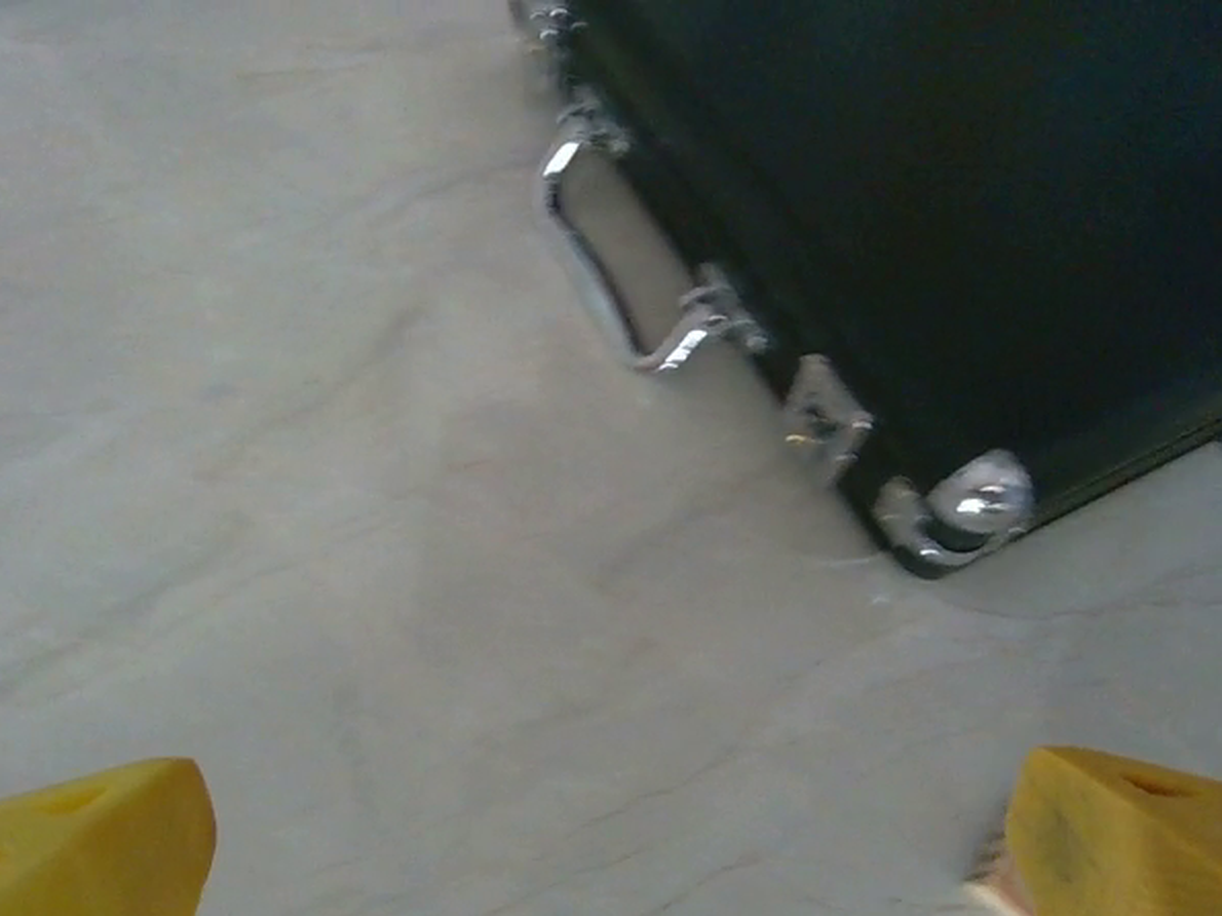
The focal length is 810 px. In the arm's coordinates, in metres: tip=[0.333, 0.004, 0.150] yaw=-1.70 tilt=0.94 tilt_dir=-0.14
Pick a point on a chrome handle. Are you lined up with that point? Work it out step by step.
Chrome handle: pixel (615, 278)
Where the gripper would land if lowered straight down: (601, 865)
Offset right in the picture ≈ 0.007 m
Offset up in the picture ≈ 0.197 m
Picture right, in the arm's axes = (cos(yaw), sin(yaw)) = (cos(-1.70), sin(-1.70)) = (-0.129, -0.992)
Picture up, in the arm's axes = (-sin(yaw), cos(yaw)) = (0.992, -0.129)
Move = offset right · picture right + offset up · picture up = 0.007 · (-0.129, -0.992) + 0.197 · (0.992, -0.129) = (0.195, -0.032) m
New position = tip + move = (0.333, 0.004) + (0.195, -0.032) = (0.528, -0.028) m
Length of the move = √(0.195² + (-0.032)²) = 0.198 m
Lined up (within 0.02 m)? 0.198 ≥ 0.02, so no
